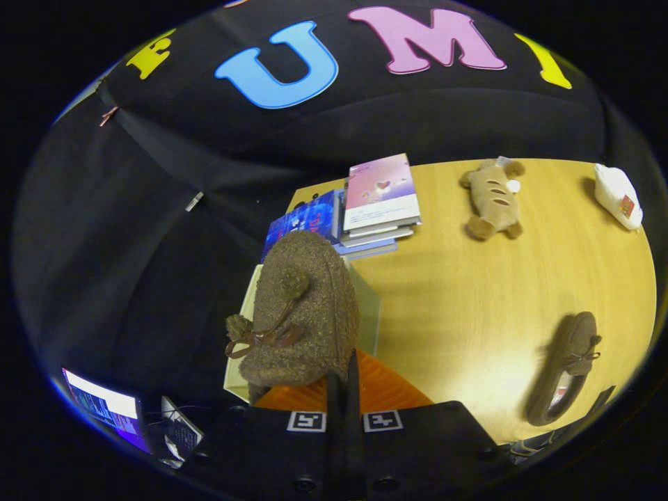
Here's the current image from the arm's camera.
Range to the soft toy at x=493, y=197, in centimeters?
It's 37.5 cm away.
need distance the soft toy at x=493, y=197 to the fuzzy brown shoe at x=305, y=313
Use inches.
Looks like 18.0 in.
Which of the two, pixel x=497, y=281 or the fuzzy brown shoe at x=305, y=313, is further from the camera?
Probably pixel x=497, y=281.
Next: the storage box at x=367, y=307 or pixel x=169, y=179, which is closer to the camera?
The storage box at x=367, y=307, by the look of it.
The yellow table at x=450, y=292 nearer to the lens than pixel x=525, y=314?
no
